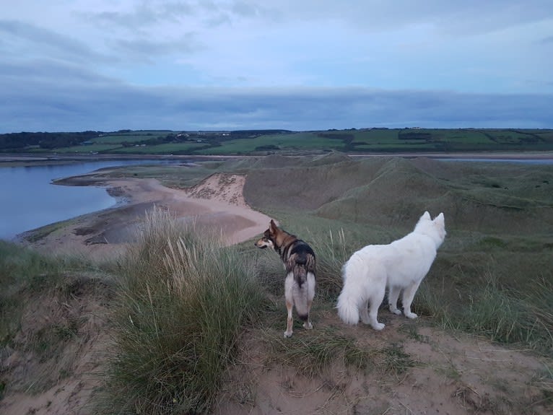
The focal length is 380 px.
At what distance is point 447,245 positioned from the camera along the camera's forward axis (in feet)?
45.9

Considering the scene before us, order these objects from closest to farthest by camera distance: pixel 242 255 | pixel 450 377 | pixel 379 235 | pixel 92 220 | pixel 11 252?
pixel 450 377 < pixel 242 255 < pixel 11 252 < pixel 379 235 < pixel 92 220

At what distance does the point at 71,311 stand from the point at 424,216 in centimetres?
570

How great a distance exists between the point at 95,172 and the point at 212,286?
60092 millimetres

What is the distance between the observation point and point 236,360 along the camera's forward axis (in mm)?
4309

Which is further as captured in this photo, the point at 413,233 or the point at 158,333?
the point at 413,233

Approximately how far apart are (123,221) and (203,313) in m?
22.4

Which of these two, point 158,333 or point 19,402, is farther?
point 19,402

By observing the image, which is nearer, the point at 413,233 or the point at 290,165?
the point at 413,233

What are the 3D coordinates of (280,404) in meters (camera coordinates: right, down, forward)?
(0.04, 2.05, 3.98)

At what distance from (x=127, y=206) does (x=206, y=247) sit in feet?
88.1

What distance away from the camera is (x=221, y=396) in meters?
4.01

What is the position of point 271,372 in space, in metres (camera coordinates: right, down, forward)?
(-0.05, 1.82, 4.23)

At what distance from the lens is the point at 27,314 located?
6156 mm

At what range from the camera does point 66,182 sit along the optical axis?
48.4 m

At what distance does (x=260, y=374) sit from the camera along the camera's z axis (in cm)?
422

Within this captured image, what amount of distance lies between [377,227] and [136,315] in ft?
49.9

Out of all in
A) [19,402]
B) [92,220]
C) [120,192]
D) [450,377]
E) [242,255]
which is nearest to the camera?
[450,377]

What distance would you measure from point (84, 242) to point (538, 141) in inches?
3325

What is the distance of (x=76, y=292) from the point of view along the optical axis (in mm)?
6332

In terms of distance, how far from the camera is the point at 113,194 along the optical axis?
38.3 meters

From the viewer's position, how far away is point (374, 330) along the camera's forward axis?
15.4 ft

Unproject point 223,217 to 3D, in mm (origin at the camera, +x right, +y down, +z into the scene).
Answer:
(-3485, 664, 25109)
